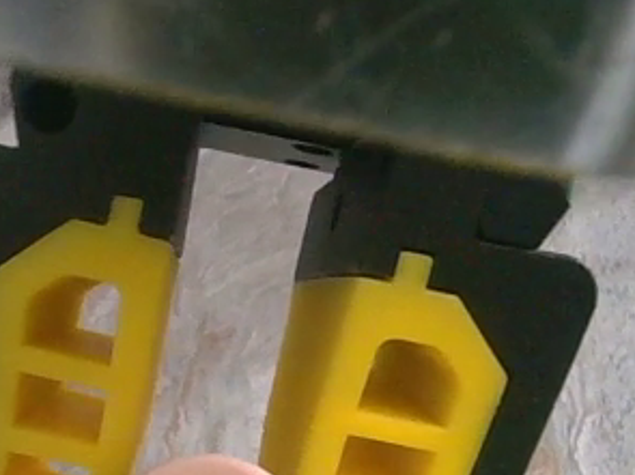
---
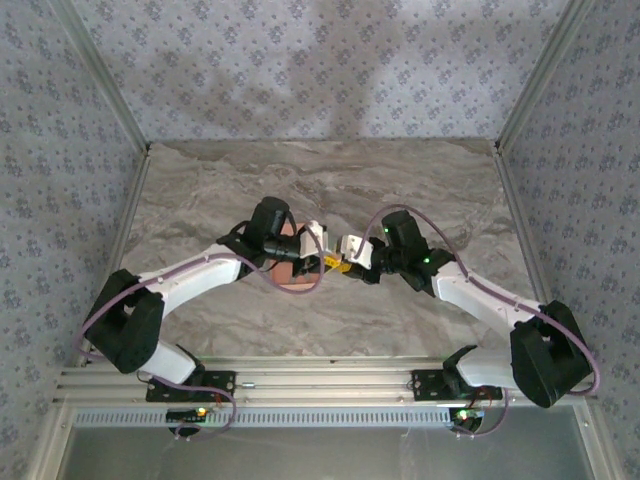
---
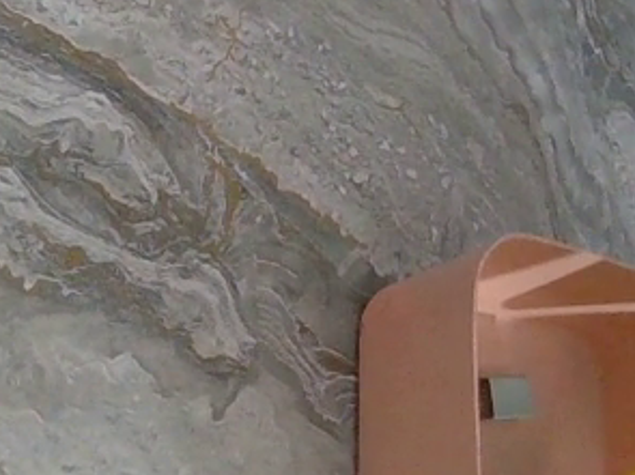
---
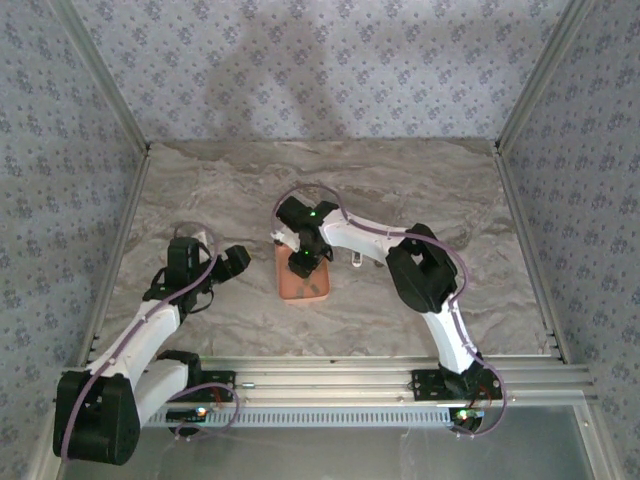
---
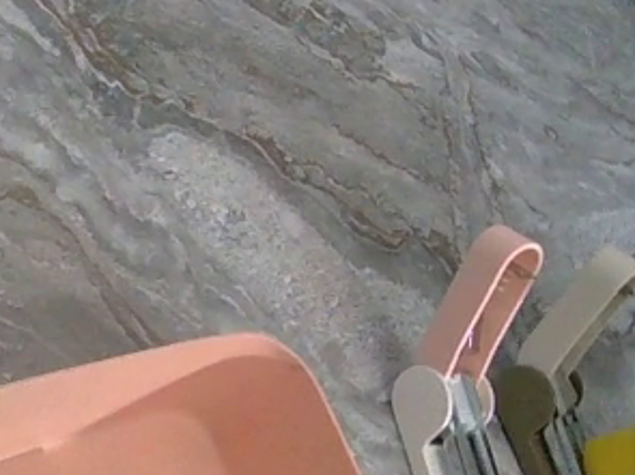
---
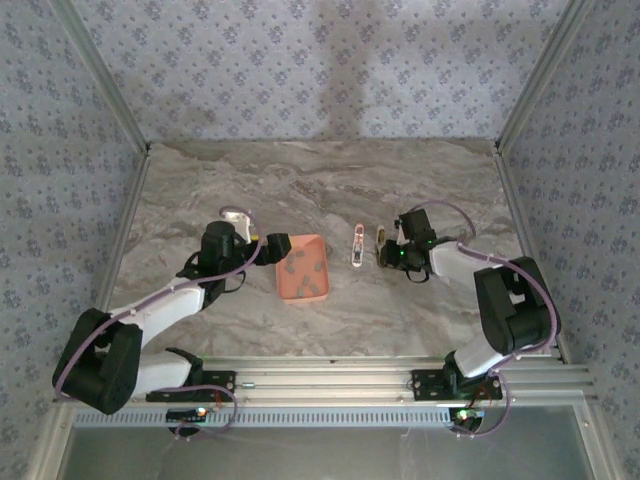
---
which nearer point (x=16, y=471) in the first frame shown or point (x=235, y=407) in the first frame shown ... point (x=16, y=471) in the first frame shown
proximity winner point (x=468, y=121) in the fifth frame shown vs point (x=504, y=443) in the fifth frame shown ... point (x=504, y=443) in the fifth frame shown
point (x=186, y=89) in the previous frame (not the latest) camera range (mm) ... 328
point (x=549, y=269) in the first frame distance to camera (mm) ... 94
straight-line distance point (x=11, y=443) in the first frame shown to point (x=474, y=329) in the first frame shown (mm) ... 55
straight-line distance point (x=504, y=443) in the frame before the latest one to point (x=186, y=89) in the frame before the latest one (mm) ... 193
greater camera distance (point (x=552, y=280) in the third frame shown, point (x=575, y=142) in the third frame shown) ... point (x=575, y=142) in the third frame shown
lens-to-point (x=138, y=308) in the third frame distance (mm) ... 189
